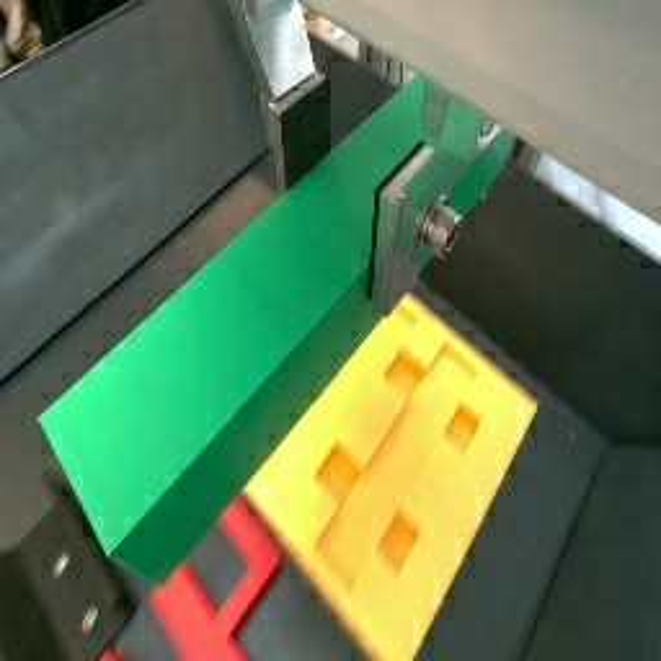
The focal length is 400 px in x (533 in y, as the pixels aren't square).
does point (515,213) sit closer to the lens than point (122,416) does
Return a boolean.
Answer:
false
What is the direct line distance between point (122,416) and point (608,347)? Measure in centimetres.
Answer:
42.0
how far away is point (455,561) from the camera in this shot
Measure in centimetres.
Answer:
32.9
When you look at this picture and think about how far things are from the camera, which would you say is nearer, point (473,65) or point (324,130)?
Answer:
point (473,65)
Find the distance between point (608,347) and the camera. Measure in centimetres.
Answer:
37.9
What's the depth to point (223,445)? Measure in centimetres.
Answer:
12.2
